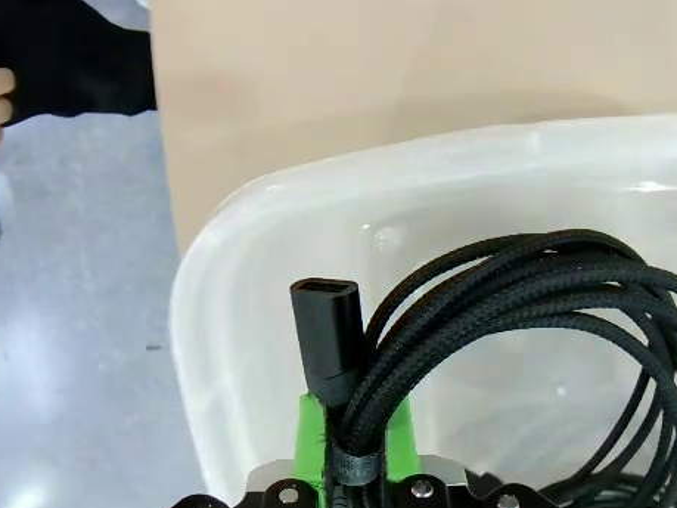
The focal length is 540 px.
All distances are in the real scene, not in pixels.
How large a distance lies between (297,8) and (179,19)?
0.056m

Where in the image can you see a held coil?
(595, 313)

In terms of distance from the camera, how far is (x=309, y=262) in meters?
0.225

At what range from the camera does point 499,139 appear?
204 millimetres

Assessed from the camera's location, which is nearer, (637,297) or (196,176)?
(637,297)

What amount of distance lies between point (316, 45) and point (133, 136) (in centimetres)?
113.7

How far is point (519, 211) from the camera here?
20.4 cm

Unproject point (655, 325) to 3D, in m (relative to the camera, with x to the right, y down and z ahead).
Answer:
(0.093, 0.020, 0.137)

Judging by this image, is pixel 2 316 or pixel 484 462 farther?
pixel 2 316

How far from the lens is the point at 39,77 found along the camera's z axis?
1.526ft

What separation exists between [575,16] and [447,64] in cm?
5.7

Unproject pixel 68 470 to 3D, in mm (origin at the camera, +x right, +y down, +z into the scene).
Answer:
(-962, 743, 1617)

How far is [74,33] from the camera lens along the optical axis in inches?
19.87

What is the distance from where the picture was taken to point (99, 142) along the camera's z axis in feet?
4.085

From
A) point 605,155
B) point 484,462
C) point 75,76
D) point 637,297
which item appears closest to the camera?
point 637,297

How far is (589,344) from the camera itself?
0.209 meters

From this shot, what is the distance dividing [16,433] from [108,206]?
1028 mm

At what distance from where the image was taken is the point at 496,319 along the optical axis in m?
0.126
